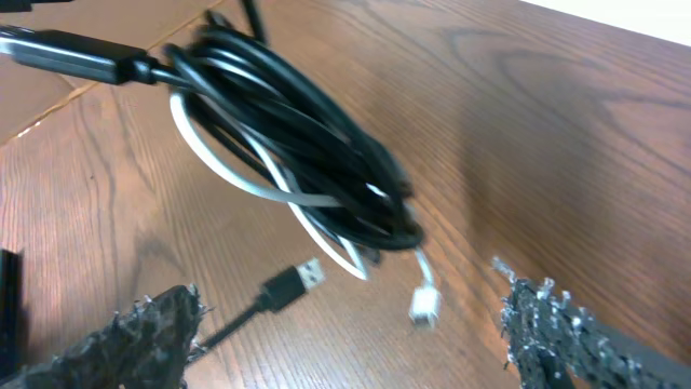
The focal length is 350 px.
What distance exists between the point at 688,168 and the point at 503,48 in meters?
0.22

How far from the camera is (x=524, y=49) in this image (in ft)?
1.32

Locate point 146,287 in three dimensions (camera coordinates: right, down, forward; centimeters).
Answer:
(-21.4, 10.4, 38.0)

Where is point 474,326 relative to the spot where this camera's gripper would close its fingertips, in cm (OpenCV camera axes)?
(9.9, 6.5, 16.6)

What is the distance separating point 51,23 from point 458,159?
29.90 inches

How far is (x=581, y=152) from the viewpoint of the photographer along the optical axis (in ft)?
1.02

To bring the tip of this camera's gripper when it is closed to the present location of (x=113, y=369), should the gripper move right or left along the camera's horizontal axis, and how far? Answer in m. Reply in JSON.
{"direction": "left", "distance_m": 0.043}

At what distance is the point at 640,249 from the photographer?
256 millimetres

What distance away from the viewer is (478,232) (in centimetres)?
30.0

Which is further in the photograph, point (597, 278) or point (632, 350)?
point (597, 278)

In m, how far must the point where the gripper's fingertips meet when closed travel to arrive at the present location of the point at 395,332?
0.20

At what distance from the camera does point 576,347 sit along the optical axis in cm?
6.5

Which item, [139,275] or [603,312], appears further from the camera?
[139,275]

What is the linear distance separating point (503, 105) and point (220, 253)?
339 millimetres

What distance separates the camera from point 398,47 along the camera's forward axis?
0.48 meters

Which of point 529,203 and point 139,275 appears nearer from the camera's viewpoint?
point 529,203

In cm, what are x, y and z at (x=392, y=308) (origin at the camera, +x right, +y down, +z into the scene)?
(4.1, 9.5, 28.7)

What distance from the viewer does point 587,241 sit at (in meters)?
0.27

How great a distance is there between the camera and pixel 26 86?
2.196 feet

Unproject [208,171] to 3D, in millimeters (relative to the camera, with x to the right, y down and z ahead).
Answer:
(-174, -28, 456)

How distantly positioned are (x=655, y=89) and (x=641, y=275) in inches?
7.49

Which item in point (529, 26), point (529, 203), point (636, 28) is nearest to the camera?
point (529, 203)

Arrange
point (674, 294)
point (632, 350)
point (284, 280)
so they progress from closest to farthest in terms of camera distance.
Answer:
point (632, 350) → point (674, 294) → point (284, 280)

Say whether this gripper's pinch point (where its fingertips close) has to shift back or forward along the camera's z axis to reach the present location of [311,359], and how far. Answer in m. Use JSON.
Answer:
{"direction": "forward", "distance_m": 0.190}

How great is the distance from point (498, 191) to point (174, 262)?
1.130 ft

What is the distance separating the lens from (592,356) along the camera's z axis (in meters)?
0.06

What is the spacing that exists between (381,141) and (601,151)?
8.09 inches
